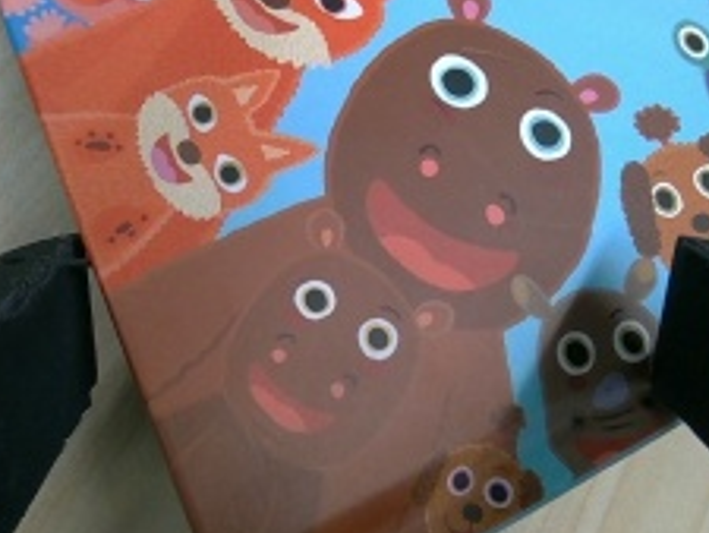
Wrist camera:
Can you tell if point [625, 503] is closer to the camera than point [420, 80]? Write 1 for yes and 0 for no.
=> 0
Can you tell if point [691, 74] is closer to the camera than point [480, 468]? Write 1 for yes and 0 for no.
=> 0
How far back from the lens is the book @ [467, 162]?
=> 9.4 cm
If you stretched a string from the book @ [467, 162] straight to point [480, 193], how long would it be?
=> 0.5 cm
